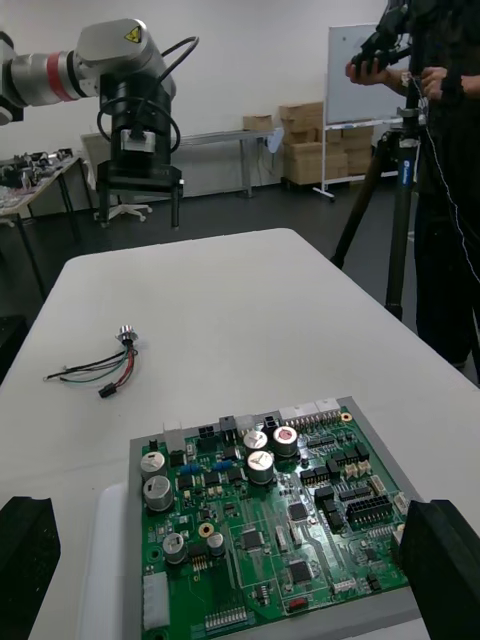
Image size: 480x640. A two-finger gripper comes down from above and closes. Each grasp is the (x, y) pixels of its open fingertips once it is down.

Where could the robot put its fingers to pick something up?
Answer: [[357, 493], [380, 528]]

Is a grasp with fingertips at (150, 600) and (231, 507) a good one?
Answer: No

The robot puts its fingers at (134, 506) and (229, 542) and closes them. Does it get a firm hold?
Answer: No

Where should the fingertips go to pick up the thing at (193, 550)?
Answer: [[184, 523], [199, 580]]

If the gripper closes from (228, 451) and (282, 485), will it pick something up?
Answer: Yes

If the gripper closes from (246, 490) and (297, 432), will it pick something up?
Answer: Yes

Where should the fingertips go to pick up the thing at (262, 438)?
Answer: [[220, 461], [322, 445]]

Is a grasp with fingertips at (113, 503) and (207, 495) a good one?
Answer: Yes

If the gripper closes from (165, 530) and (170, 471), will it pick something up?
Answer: No

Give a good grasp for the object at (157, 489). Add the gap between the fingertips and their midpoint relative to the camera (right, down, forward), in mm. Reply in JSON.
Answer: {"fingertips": [[130, 511], [188, 488]], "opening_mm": 40, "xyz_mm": [-50, 121, 264]}

